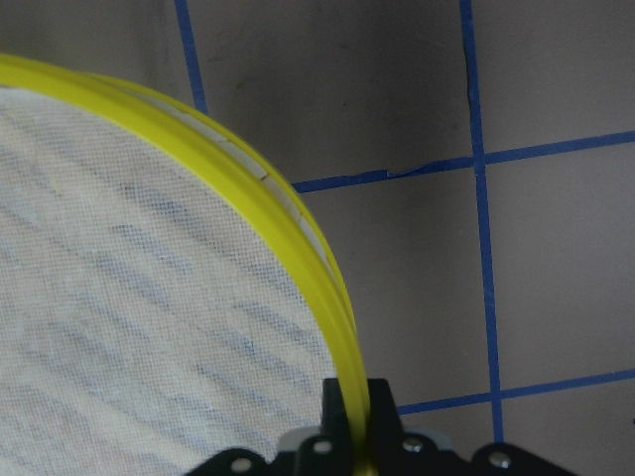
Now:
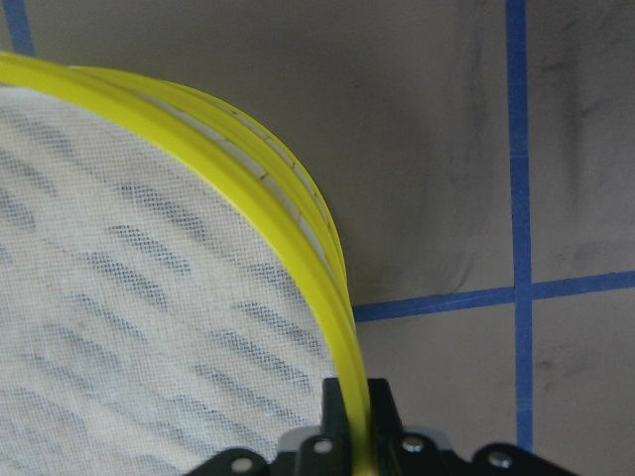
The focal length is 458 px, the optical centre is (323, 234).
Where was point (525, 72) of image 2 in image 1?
[196, 63]
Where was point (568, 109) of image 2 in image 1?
[226, 84]
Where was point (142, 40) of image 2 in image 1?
out of view
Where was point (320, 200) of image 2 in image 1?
hidden
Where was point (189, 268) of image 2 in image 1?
moved
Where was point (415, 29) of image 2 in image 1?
[126, 40]
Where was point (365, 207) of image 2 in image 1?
hidden
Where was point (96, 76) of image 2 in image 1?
moved
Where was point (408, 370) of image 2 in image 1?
hidden
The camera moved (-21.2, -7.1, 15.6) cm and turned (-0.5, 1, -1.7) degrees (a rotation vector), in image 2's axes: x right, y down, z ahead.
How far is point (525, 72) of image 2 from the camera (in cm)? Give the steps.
In image 1: (196, 63)
Lens distortion: small
With the camera's turn undone = (196, 63) rotated by (0.5, -1, 1.7) degrees = (192, 54)
Disparity in x = 192 - 525 = -333 px
Pixels from centre = 192 - 323 = -131 px
Depth = (focal length × move right - pixels from centre × move ahead) / disparity = (458 × (-21.2) - (-131) × 15.6) / (-333) = (-9709.6 - (-2043.6)) / (-333) = -7666 / (-333) = 23.0 cm
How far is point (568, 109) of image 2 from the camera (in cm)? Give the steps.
In image 1: (226, 84)
Lens distortion: small
With the camera's turn undone = (226, 84) rotated by (0.5, -1, 1.7) degrees = (222, 76)
Disparity in x = 222 - 568 = -346 px
Pixels from centre = 222 - 323 = -101 px
Depth = (focal length × move right - pixels from centre × move ahead) / disparity = (458 × (-21.2) - (-101) × 15.6) / (-346) = (-9709.6 - (-1575.6)) / (-346) = -8134 / (-346) = 23.5 cm
